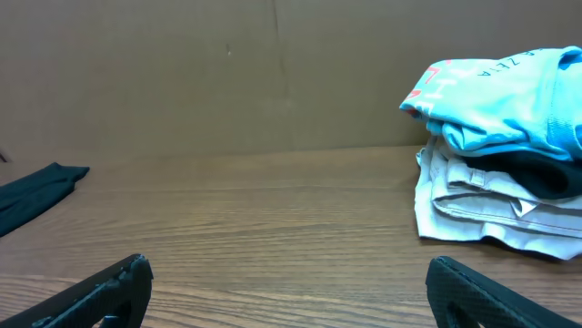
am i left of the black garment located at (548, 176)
yep
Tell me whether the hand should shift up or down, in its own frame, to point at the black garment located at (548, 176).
down
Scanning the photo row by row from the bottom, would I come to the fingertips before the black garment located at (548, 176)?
yep
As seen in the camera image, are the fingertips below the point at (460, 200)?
yep
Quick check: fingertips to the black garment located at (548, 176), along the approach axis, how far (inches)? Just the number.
7.3
